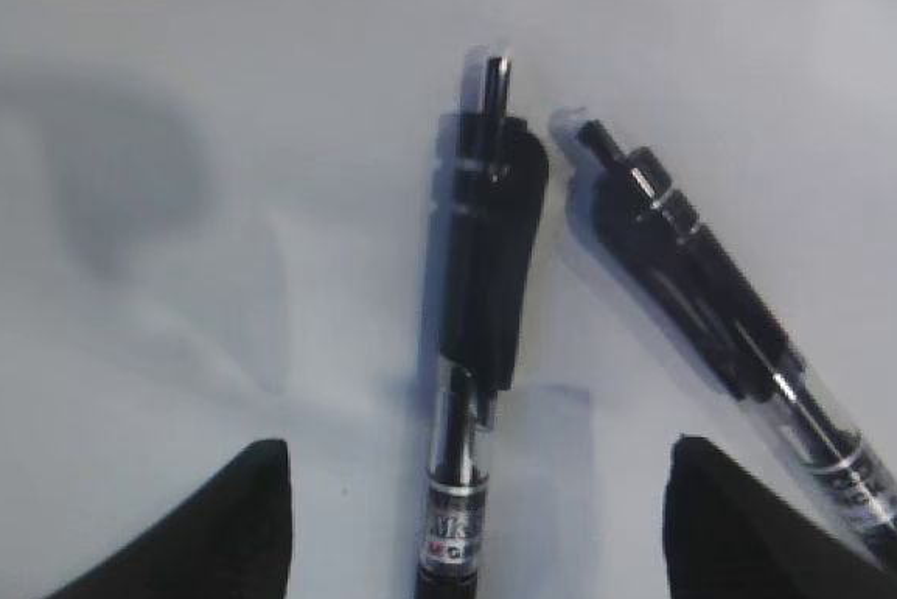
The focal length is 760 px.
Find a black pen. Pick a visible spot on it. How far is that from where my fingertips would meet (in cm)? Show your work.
Where the fingertips would meet: pixel (479, 494), depth ≈ 12.0 cm
Black pen: pixel (645, 223), depth ≈ 12.8 cm
Forward = object depth - fingertip depth = 12.8 - 12.0 = 0.8 cm
Right of the fingertips ≈ 2.8 cm
Down from the fingertips ≈ -4.3 cm
Straight-line distance = sqrt(forward^2 + right^2 + down^2) = sqrt(0.8^2 + 2.8^2 + (-4.3)^2) = 5.2 cm
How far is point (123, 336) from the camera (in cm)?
13.9
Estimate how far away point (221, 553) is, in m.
0.090
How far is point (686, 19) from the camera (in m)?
0.127
